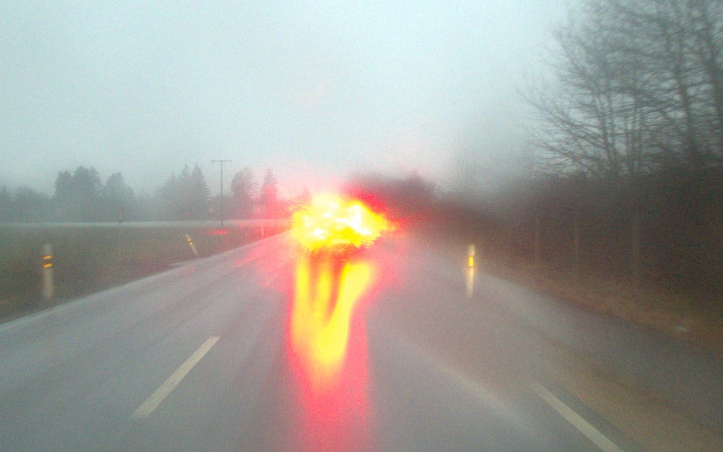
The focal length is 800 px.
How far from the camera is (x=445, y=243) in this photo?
16422 mm

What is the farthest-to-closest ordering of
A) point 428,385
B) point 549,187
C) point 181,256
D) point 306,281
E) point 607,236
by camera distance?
point 181,256, point 549,187, point 607,236, point 306,281, point 428,385

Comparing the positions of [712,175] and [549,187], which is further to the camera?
[549,187]

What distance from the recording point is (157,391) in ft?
22.7

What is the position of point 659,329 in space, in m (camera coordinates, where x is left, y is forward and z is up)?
(-5.06, 13.66, -1.67)

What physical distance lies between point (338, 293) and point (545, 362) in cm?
1363

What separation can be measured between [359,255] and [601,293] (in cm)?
682

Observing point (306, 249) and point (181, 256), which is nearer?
point (306, 249)

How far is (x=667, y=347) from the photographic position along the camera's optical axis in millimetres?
11423

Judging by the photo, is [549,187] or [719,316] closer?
[719,316]

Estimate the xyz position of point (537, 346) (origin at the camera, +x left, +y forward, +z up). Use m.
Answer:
(-2.27, 10.38, -1.48)

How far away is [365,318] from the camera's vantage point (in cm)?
2247

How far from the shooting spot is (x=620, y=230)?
23.2 m

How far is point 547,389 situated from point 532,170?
25.5m

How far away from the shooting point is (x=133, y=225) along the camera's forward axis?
3437 centimetres

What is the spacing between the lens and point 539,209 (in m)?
30.8

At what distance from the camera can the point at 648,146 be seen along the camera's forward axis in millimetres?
18299

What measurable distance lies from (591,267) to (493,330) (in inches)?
582

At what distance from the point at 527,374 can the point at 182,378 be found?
11.1 feet

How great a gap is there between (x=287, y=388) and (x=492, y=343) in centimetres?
363

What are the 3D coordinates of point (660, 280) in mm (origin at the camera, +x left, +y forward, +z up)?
(-7418, 19930, -1288)

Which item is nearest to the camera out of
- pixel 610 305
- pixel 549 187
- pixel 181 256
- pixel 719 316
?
pixel 719 316

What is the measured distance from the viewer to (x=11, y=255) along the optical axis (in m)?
27.6
